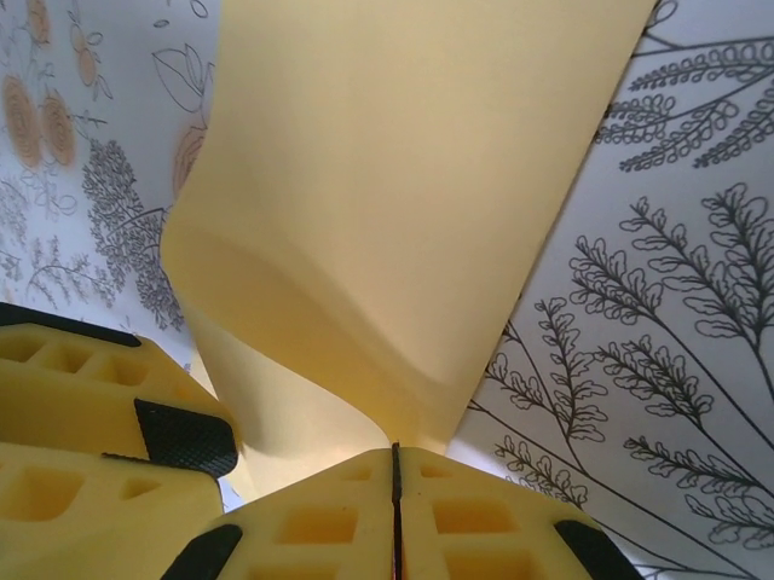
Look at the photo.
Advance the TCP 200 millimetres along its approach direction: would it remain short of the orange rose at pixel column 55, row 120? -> No
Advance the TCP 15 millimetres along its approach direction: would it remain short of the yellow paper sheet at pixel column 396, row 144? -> Yes
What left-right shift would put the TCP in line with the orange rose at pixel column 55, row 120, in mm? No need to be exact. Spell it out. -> One hundred thirty-five millimetres left
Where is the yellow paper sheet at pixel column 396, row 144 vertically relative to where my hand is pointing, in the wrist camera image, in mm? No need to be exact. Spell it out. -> Fifty-eight millimetres up
